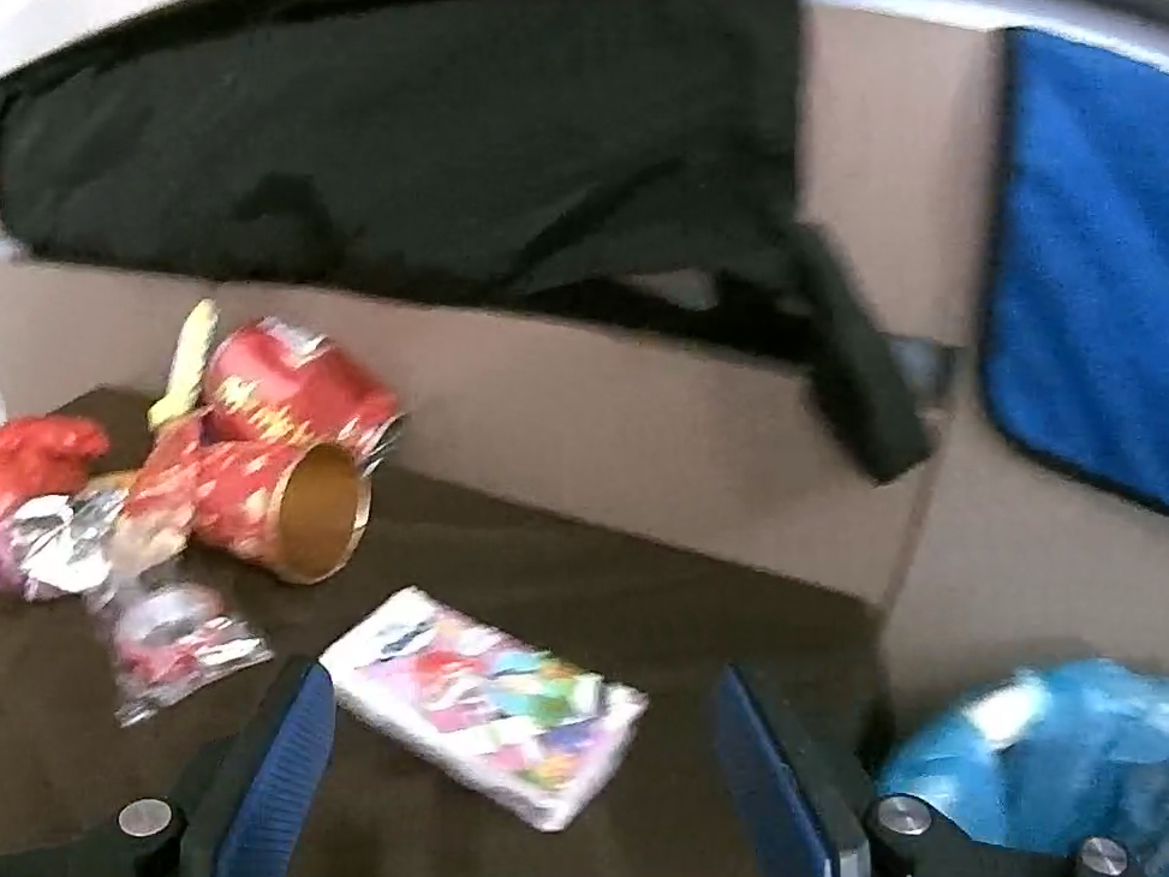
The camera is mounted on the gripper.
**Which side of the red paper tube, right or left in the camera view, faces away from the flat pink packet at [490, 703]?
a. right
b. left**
b

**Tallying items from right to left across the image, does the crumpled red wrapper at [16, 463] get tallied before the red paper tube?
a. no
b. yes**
a

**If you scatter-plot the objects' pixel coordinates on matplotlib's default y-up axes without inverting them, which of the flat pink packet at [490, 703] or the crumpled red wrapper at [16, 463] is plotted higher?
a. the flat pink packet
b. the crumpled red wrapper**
a

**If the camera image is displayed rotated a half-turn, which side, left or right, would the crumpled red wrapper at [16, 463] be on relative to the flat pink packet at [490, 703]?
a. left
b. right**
b

